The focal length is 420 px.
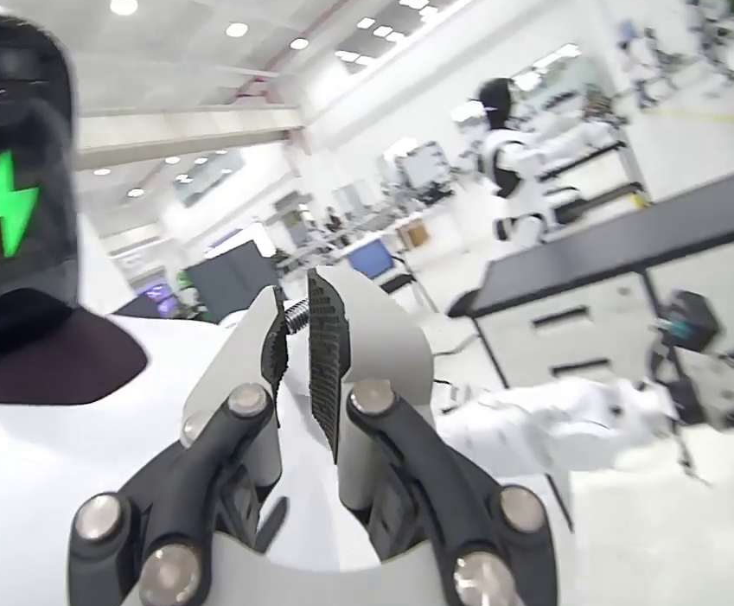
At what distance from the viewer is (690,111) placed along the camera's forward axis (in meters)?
4.542

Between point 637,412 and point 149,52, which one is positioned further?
point 149,52

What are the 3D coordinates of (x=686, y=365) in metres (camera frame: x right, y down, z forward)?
(0.330, 0.066, 0.444)

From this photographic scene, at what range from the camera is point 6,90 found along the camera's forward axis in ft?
0.744

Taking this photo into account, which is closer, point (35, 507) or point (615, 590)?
point (35, 507)

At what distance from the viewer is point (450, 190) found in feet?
15.602

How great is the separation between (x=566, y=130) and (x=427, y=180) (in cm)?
320.3

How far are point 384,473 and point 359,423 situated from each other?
1.1cm

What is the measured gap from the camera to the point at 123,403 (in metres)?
0.263

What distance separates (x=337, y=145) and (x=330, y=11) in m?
1.904

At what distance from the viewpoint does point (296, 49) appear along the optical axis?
631.4 cm

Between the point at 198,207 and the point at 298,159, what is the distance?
180.3 cm

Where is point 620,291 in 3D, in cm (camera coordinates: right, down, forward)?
(49.7, -1.9, 84.9)

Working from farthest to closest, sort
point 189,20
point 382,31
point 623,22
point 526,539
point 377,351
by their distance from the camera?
point 382,31
point 623,22
point 189,20
point 377,351
point 526,539

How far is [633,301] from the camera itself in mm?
849

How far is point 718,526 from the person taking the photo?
0.515 metres

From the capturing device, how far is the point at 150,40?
14.370ft
